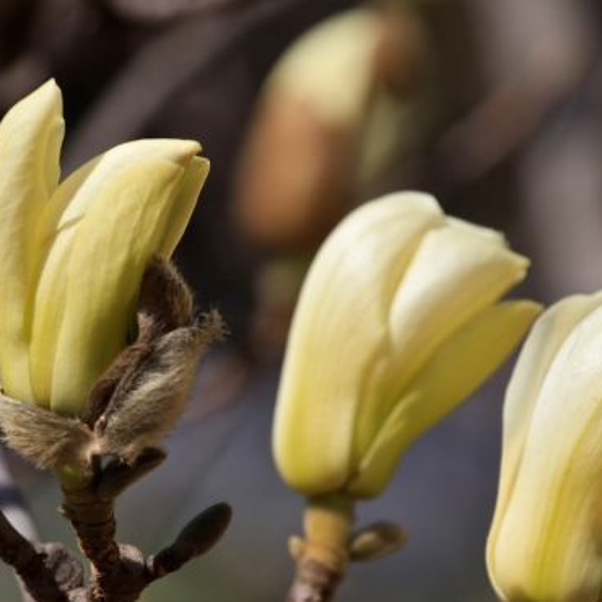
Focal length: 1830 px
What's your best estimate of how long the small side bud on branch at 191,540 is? It comes to about 20 mm.
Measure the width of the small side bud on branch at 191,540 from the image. My estimate is 6 mm.
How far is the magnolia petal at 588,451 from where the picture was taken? Around 339 mm.
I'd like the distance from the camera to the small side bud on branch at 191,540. About 326 mm from the camera.
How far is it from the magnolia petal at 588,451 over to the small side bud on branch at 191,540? Estimated: 76 mm.
